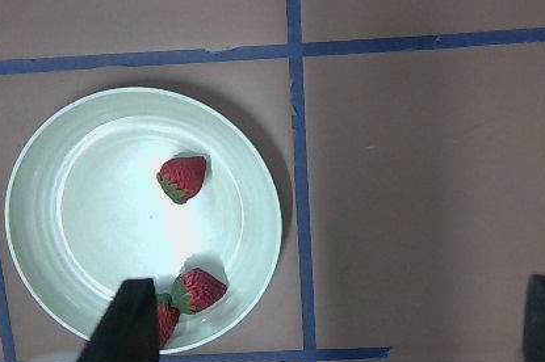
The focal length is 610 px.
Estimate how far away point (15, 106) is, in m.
0.448
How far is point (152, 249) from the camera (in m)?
0.464
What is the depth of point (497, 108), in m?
0.439
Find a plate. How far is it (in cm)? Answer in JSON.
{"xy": [91, 219], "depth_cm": 45.8}
